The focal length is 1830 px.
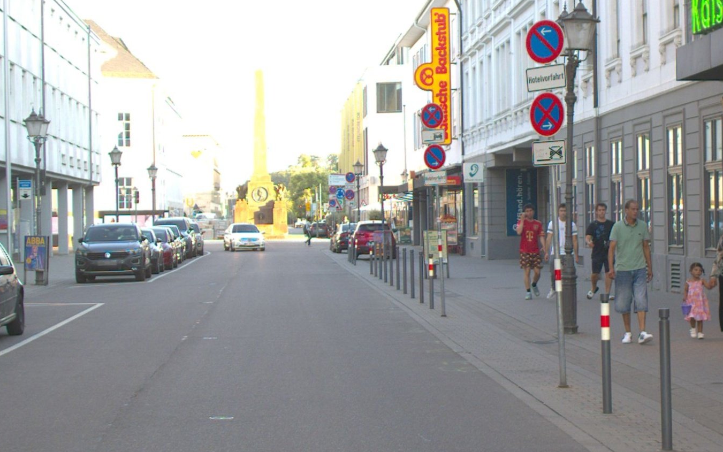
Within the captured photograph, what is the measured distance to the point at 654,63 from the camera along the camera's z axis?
3813 cm

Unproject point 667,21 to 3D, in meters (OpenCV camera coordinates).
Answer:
(6.10, -4.06, 36.61)

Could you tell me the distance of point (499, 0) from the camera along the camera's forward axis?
2675 inches

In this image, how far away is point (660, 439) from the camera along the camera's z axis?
1292cm

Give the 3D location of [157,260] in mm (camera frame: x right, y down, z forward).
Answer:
(-5331, 900, 47843)

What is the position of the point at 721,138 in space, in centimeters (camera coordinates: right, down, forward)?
(633, -152, 3222)

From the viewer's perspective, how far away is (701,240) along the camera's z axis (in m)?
33.7

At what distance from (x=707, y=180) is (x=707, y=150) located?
54cm

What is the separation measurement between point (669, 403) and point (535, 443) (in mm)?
2993

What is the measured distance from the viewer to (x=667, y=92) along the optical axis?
36.4m

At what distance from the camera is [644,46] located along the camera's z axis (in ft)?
128

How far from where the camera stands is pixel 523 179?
216 feet

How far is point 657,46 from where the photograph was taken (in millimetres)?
37227

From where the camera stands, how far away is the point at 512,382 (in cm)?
1751

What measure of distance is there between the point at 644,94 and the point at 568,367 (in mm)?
20348
